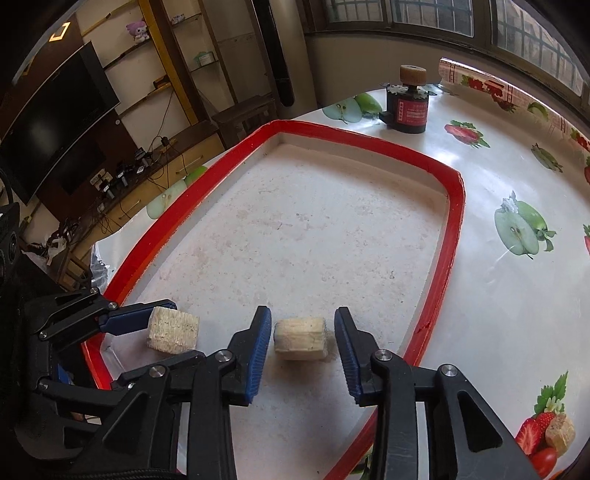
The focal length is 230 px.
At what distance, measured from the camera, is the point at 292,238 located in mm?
169

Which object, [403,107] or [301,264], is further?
[403,107]

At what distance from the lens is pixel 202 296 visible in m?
0.15

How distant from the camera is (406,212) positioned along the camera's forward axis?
16.7 cm

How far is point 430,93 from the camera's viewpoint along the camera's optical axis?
7.91 inches

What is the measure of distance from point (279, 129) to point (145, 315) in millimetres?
224

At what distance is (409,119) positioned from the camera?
0.742ft

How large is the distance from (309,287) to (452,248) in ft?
0.32

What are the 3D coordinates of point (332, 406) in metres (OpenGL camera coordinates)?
(0.018, -0.086, -0.107)

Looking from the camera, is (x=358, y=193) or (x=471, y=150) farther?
(x=471, y=150)

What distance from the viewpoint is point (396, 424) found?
44 millimetres

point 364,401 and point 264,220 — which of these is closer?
point 364,401

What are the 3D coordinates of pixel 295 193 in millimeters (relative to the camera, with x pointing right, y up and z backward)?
(-4, 53, -194)

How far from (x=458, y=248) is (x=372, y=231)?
0.239ft

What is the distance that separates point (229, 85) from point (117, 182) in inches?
46.86

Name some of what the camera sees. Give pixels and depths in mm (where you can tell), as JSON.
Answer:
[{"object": "beige chunk", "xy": [560, 435]}, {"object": "cork lid", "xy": [413, 75], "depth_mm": 179}, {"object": "tomato", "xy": [542, 458]}, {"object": "red-rimmed white tray", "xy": [453, 229], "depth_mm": 134}]

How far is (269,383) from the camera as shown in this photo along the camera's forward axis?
0.12 meters

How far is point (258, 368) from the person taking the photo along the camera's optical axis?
83 mm
